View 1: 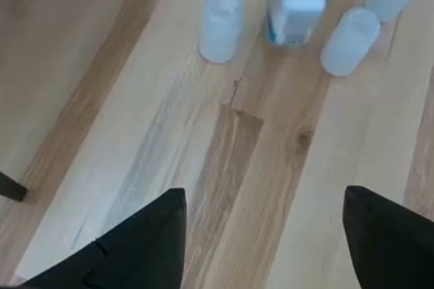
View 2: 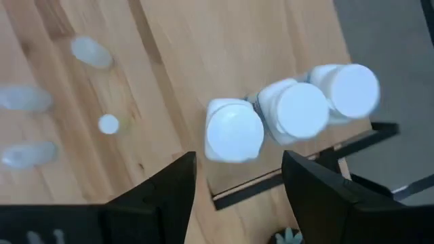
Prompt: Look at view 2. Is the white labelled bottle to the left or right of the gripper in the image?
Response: Left.

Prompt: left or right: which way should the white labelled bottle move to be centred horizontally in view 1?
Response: Left.

